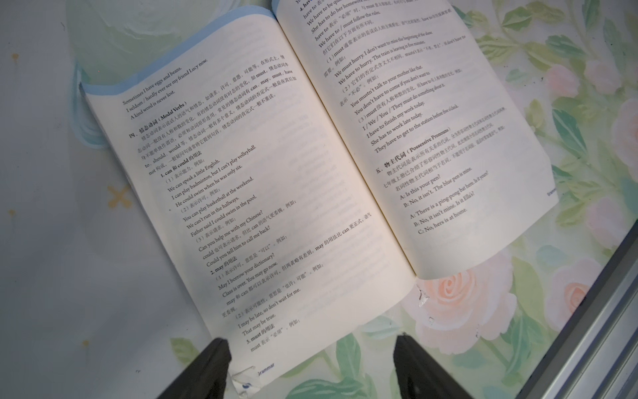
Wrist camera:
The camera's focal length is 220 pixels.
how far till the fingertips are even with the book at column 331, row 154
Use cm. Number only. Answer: 13.2
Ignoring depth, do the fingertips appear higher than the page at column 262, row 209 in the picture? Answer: no
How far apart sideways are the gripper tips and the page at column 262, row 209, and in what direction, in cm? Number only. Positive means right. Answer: -4.3
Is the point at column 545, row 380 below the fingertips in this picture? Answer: yes
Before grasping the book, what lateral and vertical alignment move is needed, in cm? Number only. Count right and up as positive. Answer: 1.5, 3.9
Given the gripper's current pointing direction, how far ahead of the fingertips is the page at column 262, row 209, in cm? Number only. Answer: 10.7
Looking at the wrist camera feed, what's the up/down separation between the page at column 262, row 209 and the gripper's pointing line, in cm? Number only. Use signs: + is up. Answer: 0.1
